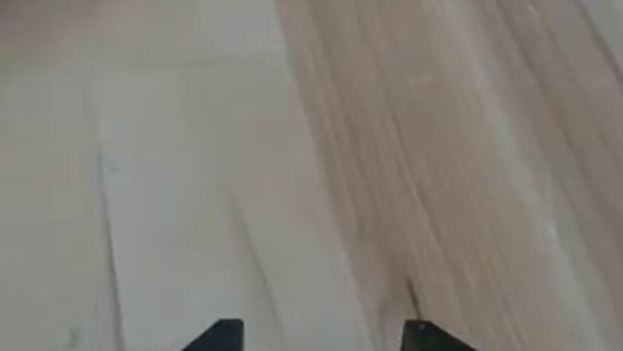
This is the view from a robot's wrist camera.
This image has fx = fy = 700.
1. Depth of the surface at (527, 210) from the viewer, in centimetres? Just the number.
14.6
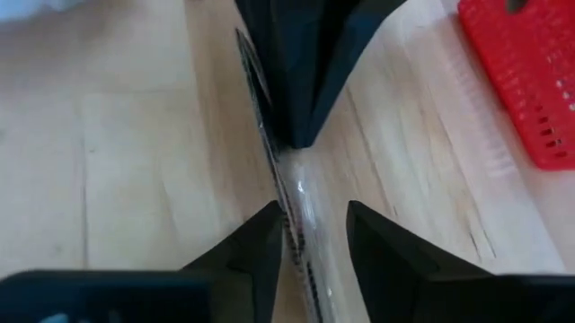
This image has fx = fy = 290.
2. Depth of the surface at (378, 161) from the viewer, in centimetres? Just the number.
14.4
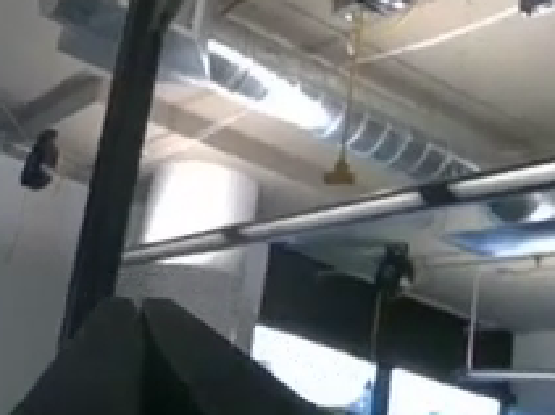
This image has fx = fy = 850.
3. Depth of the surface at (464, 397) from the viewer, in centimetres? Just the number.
593.5
